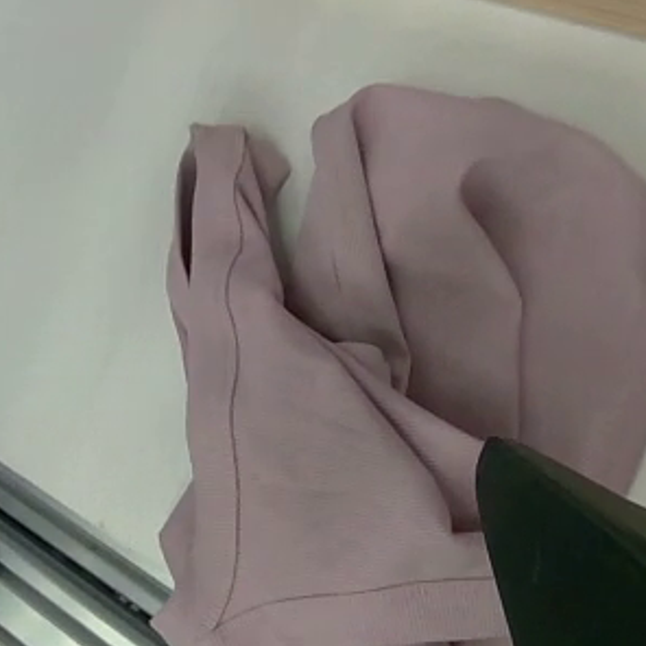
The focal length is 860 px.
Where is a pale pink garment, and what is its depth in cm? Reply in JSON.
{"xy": [479, 286], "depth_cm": 35.9}
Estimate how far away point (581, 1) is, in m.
0.357
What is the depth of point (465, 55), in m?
0.397
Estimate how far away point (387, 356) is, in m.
0.371
